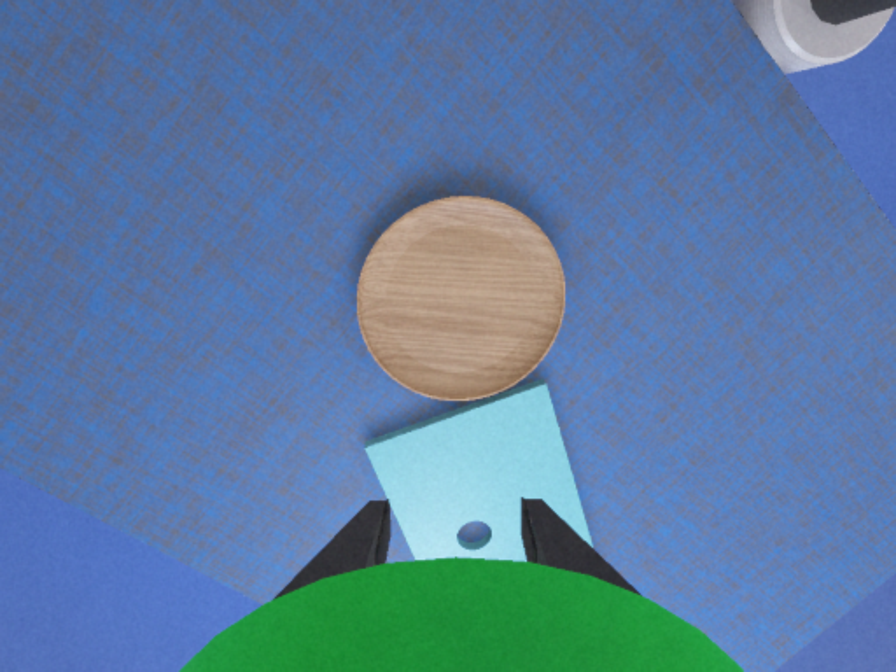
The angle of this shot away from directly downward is 20 degrees.
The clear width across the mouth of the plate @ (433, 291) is 15.2 cm.
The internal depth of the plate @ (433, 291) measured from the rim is 0.9 cm.
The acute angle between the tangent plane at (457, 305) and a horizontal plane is 0 degrees.
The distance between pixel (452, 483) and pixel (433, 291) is 16.4 cm.
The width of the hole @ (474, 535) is 3.1 cm.
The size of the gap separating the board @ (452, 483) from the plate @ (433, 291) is 0.8 cm.
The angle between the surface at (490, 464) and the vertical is 90 degrees.
